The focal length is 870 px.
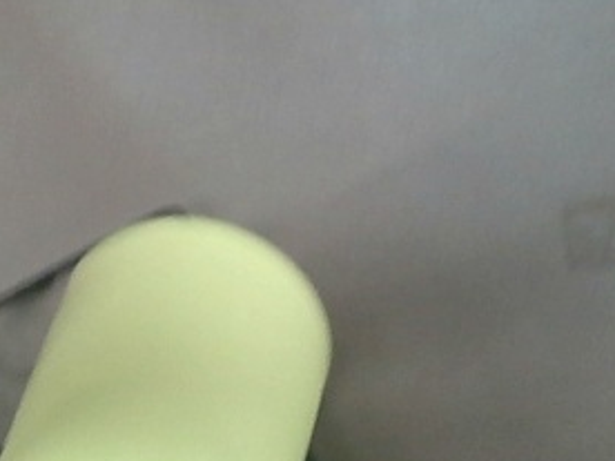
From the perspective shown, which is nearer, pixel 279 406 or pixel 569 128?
pixel 279 406

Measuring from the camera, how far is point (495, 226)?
0.31m

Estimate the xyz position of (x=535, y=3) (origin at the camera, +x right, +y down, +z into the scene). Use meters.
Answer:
(0.076, -0.077, 0.300)

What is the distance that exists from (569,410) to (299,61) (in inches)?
5.98

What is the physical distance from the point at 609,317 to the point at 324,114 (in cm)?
11.8

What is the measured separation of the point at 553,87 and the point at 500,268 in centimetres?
6.4

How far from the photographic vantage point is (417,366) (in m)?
0.31

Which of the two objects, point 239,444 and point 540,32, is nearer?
point 239,444

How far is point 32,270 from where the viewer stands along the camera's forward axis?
0.32 m

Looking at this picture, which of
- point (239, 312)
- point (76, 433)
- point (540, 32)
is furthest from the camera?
point (540, 32)

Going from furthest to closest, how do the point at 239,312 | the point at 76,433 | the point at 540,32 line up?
the point at 540,32, the point at 239,312, the point at 76,433

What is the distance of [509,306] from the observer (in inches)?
12.21

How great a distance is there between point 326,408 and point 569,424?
0.08 m

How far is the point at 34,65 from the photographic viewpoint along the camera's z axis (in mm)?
312

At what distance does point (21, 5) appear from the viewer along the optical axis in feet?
1.02

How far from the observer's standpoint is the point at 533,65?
0.991 feet

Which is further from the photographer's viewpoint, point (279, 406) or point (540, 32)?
point (540, 32)

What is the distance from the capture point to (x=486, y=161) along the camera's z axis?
30.6 centimetres

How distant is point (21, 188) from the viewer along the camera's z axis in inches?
12.47

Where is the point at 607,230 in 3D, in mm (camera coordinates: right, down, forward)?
(99, 0, 305)

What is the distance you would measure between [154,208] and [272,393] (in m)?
0.14

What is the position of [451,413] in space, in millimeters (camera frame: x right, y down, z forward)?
(49, 64, 315)

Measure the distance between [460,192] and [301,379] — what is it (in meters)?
0.13
